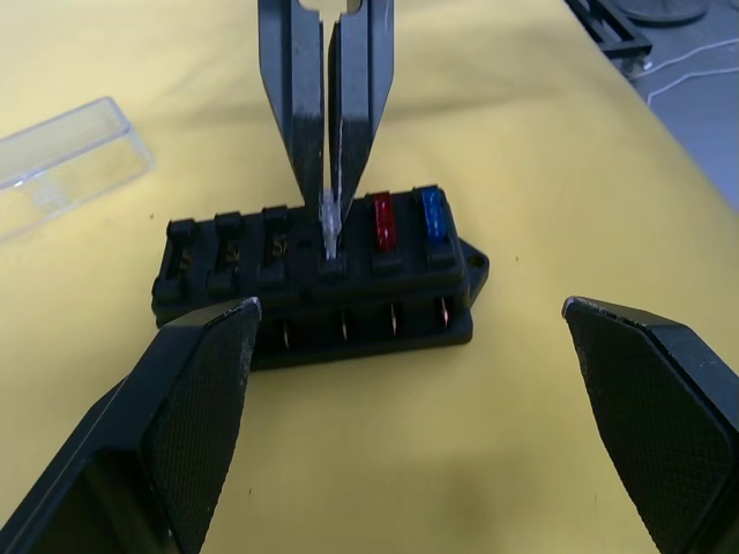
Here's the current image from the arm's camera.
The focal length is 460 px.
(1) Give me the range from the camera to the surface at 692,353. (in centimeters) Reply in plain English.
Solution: The camera's distance to the surface at 692,353 comes out to 6.7 cm.
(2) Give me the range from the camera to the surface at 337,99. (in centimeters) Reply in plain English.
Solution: The camera's distance to the surface at 337,99 comes out to 12.1 cm.
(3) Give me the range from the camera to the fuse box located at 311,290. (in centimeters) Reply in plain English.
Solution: The camera's distance to the fuse box located at 311,290 comes out to 13.0 cm.
